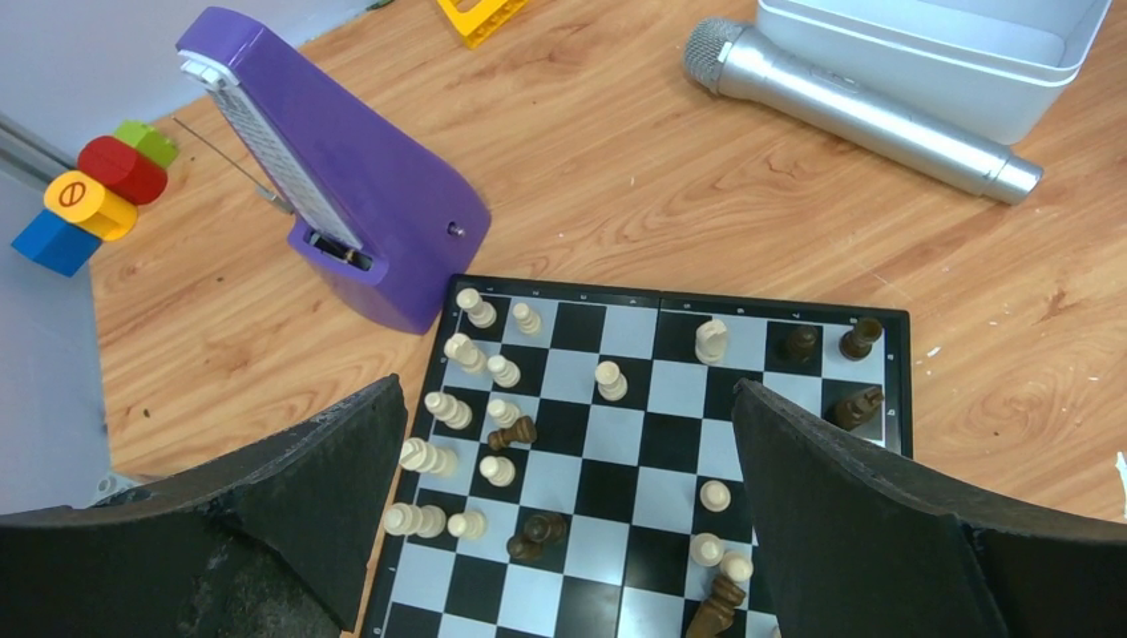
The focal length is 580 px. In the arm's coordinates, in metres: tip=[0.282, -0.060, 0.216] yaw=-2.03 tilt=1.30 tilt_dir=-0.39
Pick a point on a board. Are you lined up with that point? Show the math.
Board: at (615, 465)
Going straight down, the gripper lands at: (642, 486)
Gap right in the picture ≈ -0.015 m
Gap up in the picture ≈ 0.012 m
Picture right, in the arm's axes = (cos(yaw), sin(yaw)) = (cos(-2.03), sin(-2.03)) = (-0.443, -0.896)
Picture up, in the arm's axes = (-sin(yaw), cos(yaw)) = (0.896, -0.443)
Move = gap right × picture right + gap up × picture up = -0.015 × (-0.443, -0.896) + 0.012 × (0.896, -0.443) = (0.017, 0.008) m
New position = tip + move = (0.282, -0.060) + (0.017, 0.008) = (0.299, -0.052) m
Length of the move = √(0.017² + 0.008²) = 0.019 m
Lined up (within 0.02 m)? 0.019 < 0.02, so yes
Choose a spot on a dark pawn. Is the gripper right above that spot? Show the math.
Dark pawn: at (859, 339)
Going straight down, the gripper lands at: (642, 486)
Gap right in the picture ≈ 0.121 m
Gap up in the picture ≈ 0.072 m
Picture right, in the arm's axes = (cos(yaw), sin(yaw)) = (cos(-2.03), sin(-2.03)) = (-0.443, -0.896)
Picture up, in the arm's axes = (-sin(yaw), cos(yaw)) = (0.896, -0.443)
Move = gap right × picture right + gap up × picture up = 0.121 × (-0.443, -0.896) + 0.072 × (0.896, -0.443) = (0.011, -0.140) m
New position = tip + move = (0.282, -0.060) + (0.011, -0.140) = (0.293, -0.200) m
Length of the move = √(0.011² + (-0.140)²) = 0.140 m
Lined up (within 0.02 m)? 0.140 ≥ 0.02, so no
